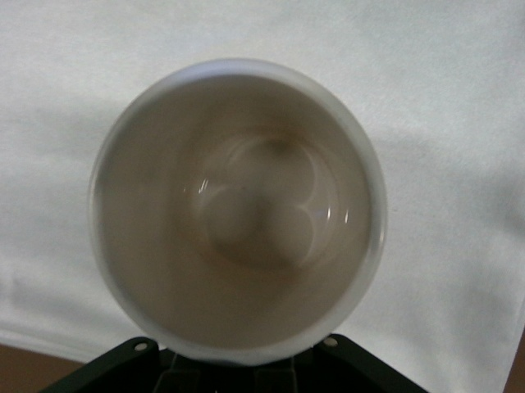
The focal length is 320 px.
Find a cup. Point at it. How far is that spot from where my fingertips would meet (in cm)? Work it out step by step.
Where the fingertips would meet: at (243, 313), depth ≈ 16.4 cm
Cup: at (238, 202), depth ≈ 18.1 cm
Ahead = object depth - fingertip depth = 18.1 - 16.4 = 1.7 cm
Right of the fingertips ≈ -0.4 cm
Down from the fingertips ≈ -5.7 cm
Straight-line distance = √(ahead² + right² + down²) = √(1.7² + (-0.4)² + (-5.7)²) = 6.0 cm
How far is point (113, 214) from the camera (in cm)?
11.1
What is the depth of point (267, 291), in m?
0.16
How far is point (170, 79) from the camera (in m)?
0.10
